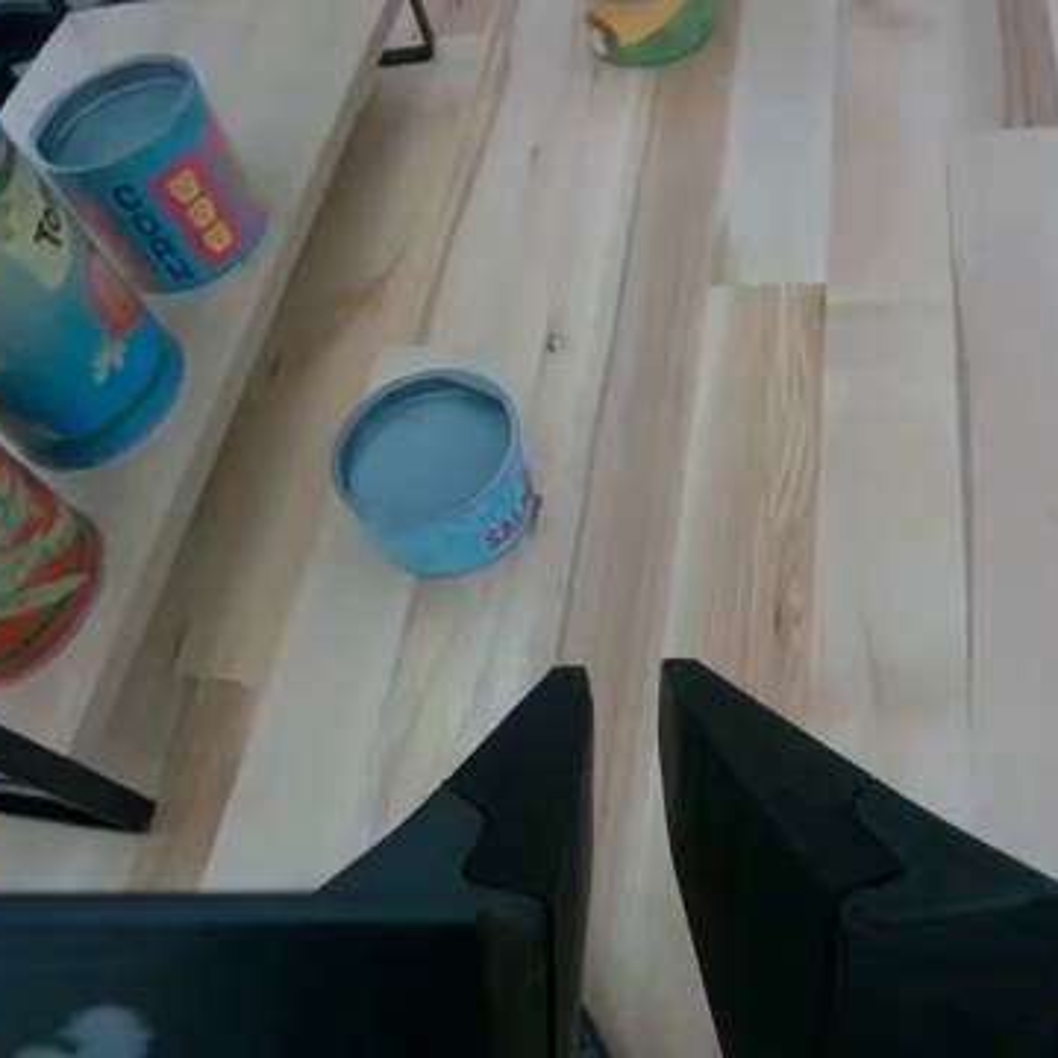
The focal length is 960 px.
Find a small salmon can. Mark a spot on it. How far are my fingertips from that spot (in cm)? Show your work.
Where the fingertips would meet: at (620, 705), depth: about 11.0 cm
Small salmon can: at (133, 151), depth: about 32.4 cm
Forward = object depth - fingertip depth = 32.4 - 11.0 = 21.4 cm
Right of the fingertips: about -14.7 cm
Down from the fingertips: about -15.2 cm
Total distance = sqrt(forward^2 + right^2 + down^2) = sqrt(21.4^2 + (-14.7)^2 + (-15.2)^2) = 30.1 cm
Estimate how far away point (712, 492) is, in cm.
32.5
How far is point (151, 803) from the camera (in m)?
0.306
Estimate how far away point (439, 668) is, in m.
0.314
